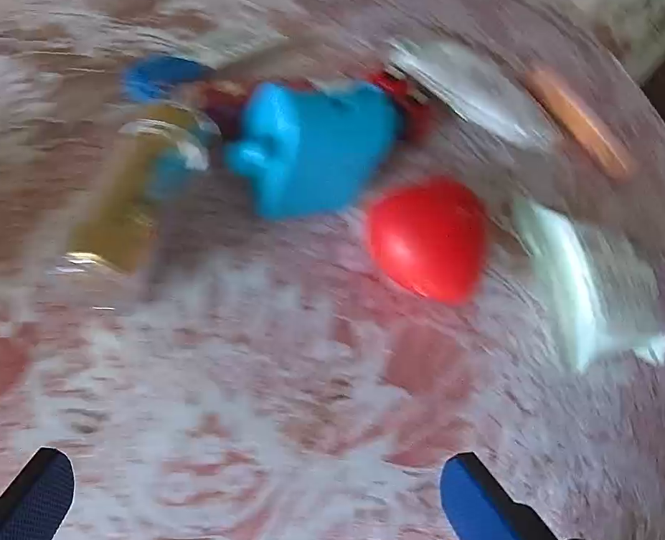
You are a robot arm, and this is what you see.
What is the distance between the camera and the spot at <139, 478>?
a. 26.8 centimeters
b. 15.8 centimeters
b
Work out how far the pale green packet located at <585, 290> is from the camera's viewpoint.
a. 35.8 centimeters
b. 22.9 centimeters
b
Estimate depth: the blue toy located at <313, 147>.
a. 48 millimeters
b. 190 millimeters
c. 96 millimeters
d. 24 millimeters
b
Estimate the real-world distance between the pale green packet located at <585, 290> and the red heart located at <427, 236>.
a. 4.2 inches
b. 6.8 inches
a
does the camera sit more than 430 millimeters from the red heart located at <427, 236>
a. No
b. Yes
a
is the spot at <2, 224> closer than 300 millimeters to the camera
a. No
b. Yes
b
